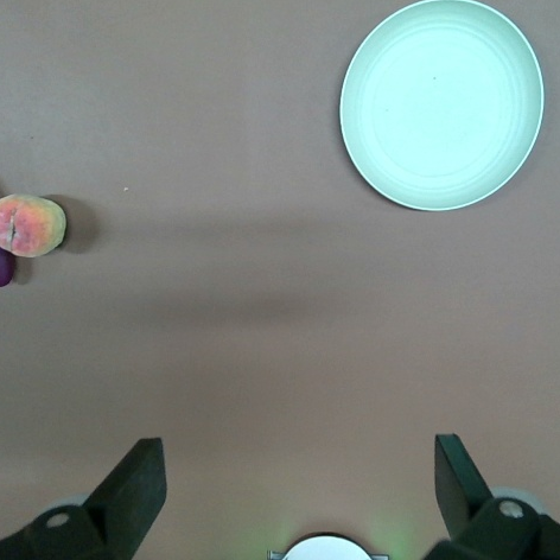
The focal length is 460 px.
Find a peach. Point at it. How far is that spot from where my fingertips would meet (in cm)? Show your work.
Where the fingertips would meet: at (300, 444), depth: about 16.4 cm
Peach: at (27, 224), depth: about 52.4 cm
Forward = object depth - fingertip depth = 52.4 - 16.4 = 36.0 cm
Right of the fingertips: about -33.8 cm
Down from the fingertips: about -12.0 cm
Distance = sqrt(forward^2 + right^2 + down^2) = sqrt(36.0^2 + (-33.8)^2 + (-12.0)^2) = 50.8 cm
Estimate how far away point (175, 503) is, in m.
0.692
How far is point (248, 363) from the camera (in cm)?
62.7
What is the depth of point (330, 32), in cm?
51.6
